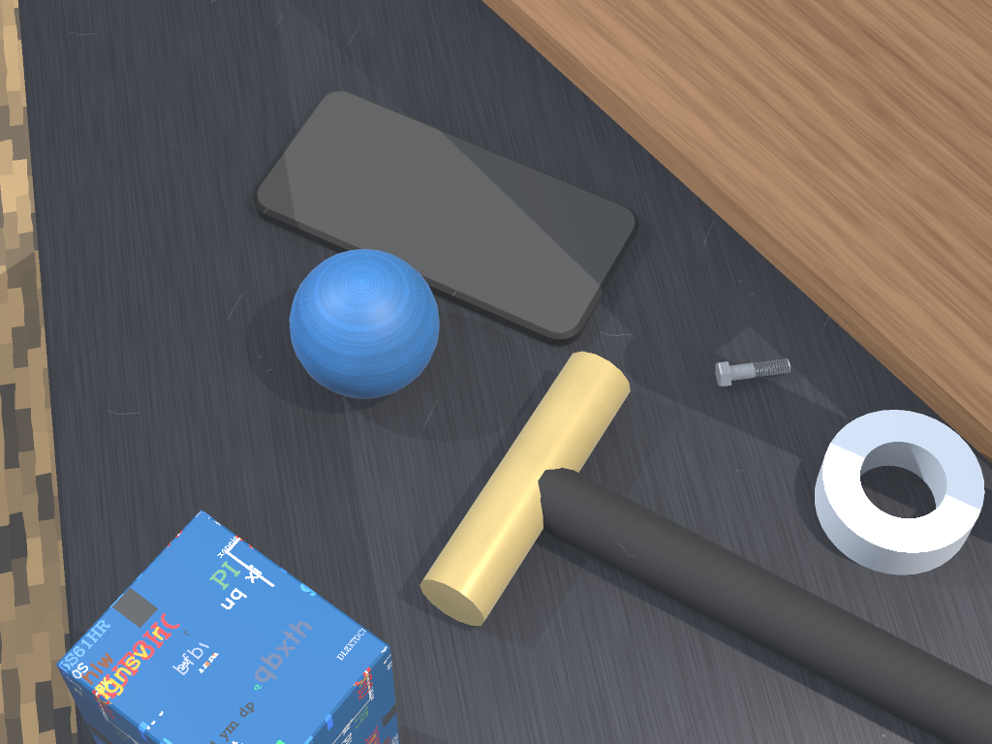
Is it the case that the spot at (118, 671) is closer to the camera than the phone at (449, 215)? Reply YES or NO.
YES
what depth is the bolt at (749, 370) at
71.4 centimeters
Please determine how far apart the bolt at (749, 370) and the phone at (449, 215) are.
13.8 centimeters
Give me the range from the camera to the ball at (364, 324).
66.9 centimeters
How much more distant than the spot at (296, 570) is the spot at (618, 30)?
11.4 centimeters
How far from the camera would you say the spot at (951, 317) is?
71.6 centimeters
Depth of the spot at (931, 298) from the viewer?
72.1 centimeters
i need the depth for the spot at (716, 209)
76.0 centimeters
